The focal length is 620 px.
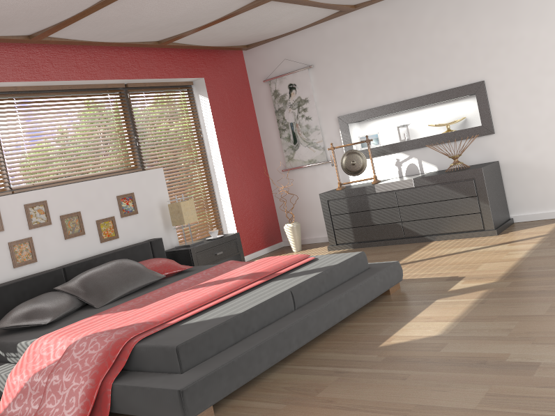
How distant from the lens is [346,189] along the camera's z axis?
627cm

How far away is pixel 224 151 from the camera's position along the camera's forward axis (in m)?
6.89

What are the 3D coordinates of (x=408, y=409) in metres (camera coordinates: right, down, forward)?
(0.50, 0.77, 2.41)

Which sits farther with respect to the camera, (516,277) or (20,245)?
(20,245)

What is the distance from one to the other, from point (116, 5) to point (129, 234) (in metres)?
2.08

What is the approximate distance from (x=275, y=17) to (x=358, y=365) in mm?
3722

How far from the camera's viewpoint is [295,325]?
3.25 metres

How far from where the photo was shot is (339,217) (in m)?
6.38

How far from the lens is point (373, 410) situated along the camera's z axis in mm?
2457

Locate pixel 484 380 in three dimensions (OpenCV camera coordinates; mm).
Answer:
(826, 688, 2540)

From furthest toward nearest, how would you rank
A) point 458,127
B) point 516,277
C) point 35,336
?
point 458,127, point 516,277, point 35,336

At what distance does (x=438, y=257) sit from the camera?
16.6 feet

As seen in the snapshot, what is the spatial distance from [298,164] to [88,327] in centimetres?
414

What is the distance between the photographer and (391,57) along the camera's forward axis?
6.33 metres

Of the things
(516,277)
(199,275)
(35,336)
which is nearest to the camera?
(35,336)

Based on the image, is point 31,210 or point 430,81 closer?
point 31,210

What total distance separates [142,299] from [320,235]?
3.57 metres

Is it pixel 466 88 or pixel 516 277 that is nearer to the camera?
pixel 516 277

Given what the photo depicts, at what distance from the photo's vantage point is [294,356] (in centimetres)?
331

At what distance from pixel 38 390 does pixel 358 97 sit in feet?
15.1

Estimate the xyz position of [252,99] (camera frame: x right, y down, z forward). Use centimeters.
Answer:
(-31, -131, 741)

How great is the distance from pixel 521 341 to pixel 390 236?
3234mm

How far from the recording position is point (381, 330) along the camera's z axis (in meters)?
3.45
